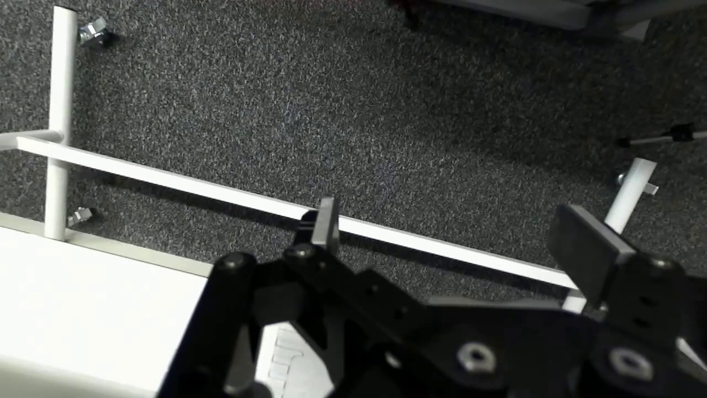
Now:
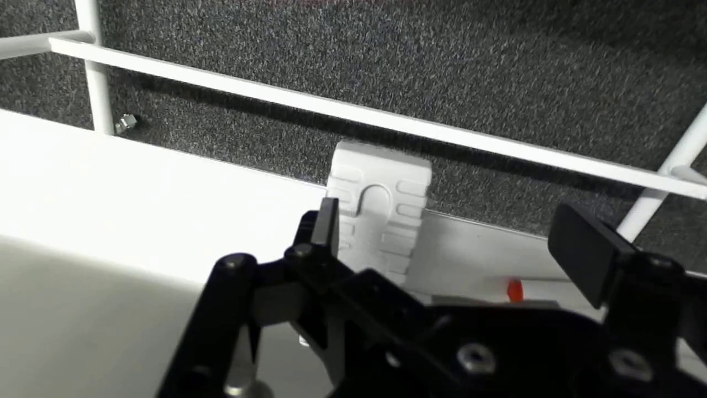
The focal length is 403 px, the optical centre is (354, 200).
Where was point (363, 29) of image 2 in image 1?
[320, 141]
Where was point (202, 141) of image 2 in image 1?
[157, 236]
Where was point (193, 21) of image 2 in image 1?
[163, 126]
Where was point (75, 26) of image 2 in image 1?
[44, 124]
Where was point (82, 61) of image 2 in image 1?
[45, 157]
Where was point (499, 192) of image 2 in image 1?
[445, 289]
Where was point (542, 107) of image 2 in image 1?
[477, 213]
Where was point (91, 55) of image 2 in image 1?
[56, 153]
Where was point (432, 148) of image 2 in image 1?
[383, 248]
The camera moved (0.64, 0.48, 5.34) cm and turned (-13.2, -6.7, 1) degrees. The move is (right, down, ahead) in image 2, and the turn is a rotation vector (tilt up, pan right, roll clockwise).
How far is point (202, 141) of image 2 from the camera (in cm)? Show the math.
In image 1: (157, 236)
Lens distortion: small
With the camera's turn undone = (157, 236) rotated by (13.2, 6.7, -1) degrees = (212, 146)
Parallax in x = 212 - 202 = 10 px
Pixels from centre = 212 - 354 = -142 px
Depth = (focal length · move right - pixels from centre · move ahead) / parallax = (403 · 0.64 - (-142) · 5.34) / 10 = (257.92 - (-758.28)) / 10 = 1016.2 / 10 = 101.6 cm
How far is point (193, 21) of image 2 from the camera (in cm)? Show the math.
In image 1: (163, 126)
Lens distortion: small
With the camera's turn undone = (163, 126) rotated by (13.2, 6.7, -1) degrees = (205, 33)
Parallax in x = 205 - 193 = 12 px
Pixels from centre = 205 - 354 = -149 px
Depth = (focal length · move right - pixels from centre · move ahead) / parallax = (403 · 0.64 - (-149) · 5.34) / 12 = (257.92 - (-795.66)) / 12 = 1053.58 / 12 = 87.8 cm
